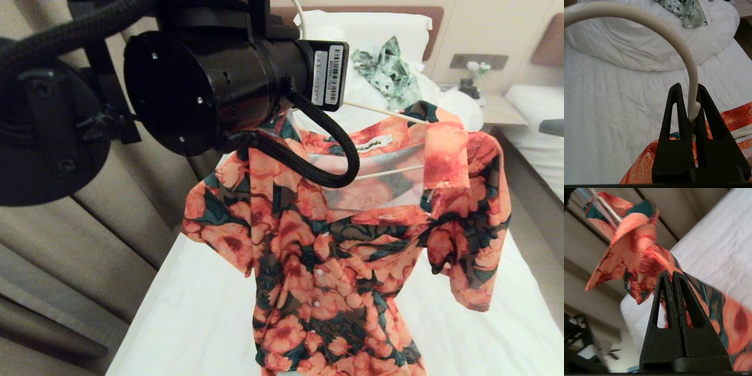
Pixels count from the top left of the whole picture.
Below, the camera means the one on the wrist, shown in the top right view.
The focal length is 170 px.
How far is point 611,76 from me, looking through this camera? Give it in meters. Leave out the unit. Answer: 1.011
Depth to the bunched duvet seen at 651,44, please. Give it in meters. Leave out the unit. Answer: 0.919
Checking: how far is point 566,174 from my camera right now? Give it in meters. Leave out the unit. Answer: 0.685
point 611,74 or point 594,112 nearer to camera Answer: point 594,112
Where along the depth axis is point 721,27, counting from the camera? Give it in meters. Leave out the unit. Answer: 1.043
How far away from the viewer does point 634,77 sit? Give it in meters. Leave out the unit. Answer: 0.995
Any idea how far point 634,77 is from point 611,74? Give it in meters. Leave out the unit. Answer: 0.141
